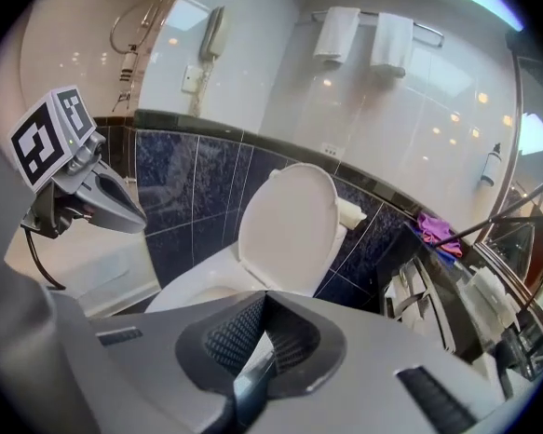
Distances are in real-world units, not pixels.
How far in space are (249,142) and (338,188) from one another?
50.9 cm

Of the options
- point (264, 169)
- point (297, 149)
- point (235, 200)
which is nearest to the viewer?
point (297, 149)

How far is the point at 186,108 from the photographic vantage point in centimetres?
37.5

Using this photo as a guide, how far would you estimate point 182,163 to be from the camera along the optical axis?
1.560 feet

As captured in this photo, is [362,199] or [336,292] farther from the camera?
[336,292]

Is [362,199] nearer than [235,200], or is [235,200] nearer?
[362,199]

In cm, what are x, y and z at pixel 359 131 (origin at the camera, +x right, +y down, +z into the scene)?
(35.3, -34.0, 46.1)

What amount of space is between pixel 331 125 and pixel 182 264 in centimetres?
104.4

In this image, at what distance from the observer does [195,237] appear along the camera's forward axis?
2.364 feet

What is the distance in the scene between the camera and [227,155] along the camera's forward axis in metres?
0.641

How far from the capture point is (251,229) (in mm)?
553

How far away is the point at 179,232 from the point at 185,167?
322mm

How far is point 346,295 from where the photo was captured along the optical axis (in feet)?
2.109

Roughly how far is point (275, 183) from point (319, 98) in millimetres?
453

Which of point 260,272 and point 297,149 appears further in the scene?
point 297,149

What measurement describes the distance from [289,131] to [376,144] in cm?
39.1

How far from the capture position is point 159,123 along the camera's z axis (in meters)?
0.332

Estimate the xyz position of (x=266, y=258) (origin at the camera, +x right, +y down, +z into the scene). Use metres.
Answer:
(-0.018, 0.160, 0.525)

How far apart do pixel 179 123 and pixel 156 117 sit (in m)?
0.082

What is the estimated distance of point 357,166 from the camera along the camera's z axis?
1.656 ft

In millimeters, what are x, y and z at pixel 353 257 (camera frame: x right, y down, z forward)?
(383, 187, 590)

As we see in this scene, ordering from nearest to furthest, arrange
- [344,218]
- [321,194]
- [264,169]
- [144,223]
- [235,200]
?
[144,223], [321,194], [344,218], [264,169], [235,200]

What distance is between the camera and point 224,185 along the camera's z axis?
729mm
